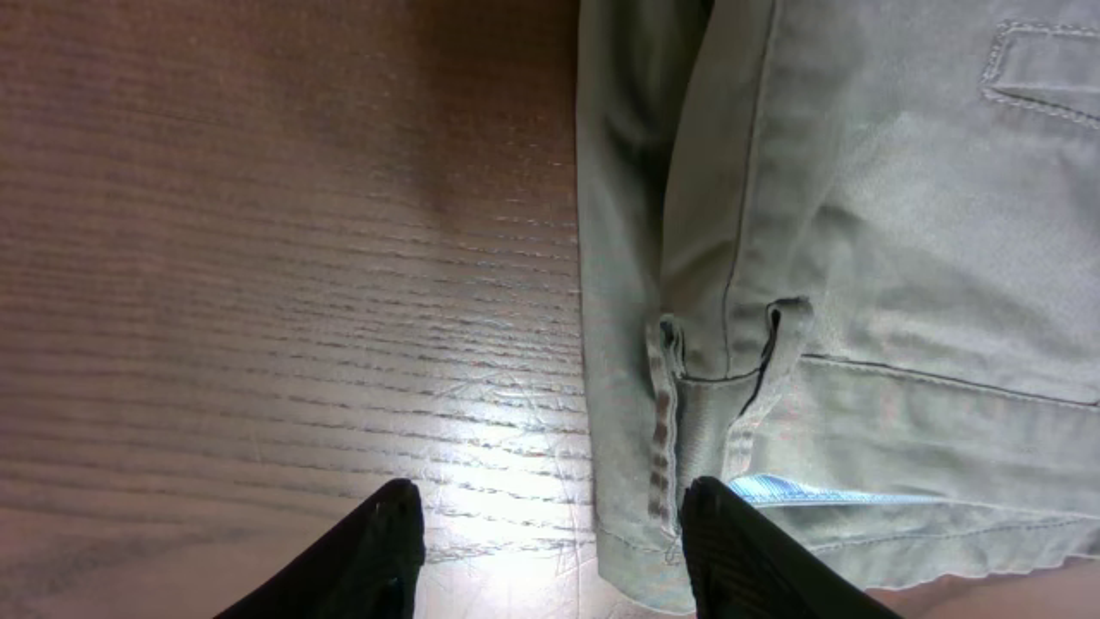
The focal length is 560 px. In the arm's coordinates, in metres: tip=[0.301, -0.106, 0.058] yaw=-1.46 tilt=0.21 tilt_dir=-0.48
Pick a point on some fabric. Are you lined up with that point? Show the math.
Fabric: at (837, 148)
Where the gripper would land: (522, 360)
Gap right in the image ≈ 0.075 m
Gap up in the image ≈ 0.060 m
Image right, in the arm's axes = (cos(yaw), sin(yaw)) = (cos(-1.46), sin(-1.46)) = (0.111, -0.994)
Image up, in the arm's axes = (-sin(yaw), cos(yaw)) = (0.994, 0.111)
Move = gap right × image right + gap up × image up = 0.075 × (0.111, -0.994) + 0.060 × (0.994, 0.111) = (0.068, -0.068) m
New position = tip + move = (0.301, -0.106) + (0.068, -0.068) = (0.369, -0.174) m
Length of the move = √(0.068² + (-0.068)²) = 0.096 m
Lined up (within 0.02 m)? 0.096 ≥ 0.02, so no
